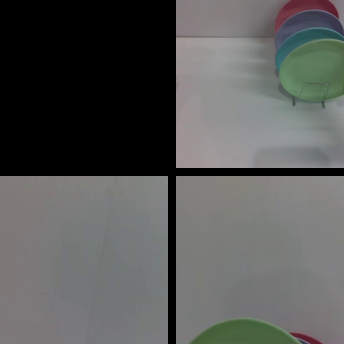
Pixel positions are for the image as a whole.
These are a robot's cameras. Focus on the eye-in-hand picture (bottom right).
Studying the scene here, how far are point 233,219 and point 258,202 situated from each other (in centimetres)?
6.6

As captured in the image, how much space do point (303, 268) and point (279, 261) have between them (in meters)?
0.051

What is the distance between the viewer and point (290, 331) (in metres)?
0.426

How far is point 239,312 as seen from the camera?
44.9 cm

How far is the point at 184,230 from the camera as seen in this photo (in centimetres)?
48.4

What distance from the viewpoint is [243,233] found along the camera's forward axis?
1.500ft

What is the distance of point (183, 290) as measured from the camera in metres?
0.476

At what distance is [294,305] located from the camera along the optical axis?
1.410 feet

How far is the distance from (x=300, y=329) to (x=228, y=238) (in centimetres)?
24.2

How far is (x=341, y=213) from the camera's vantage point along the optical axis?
0.415 meters

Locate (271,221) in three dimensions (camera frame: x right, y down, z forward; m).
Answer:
(0.024, -0.082, 0.446)

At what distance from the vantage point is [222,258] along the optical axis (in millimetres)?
476

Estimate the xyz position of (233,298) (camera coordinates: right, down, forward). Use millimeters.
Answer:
(-56, 84, 458)

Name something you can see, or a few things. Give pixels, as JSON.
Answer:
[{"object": "red plate", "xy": [305, 337]}]

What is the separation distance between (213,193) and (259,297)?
0.246 m
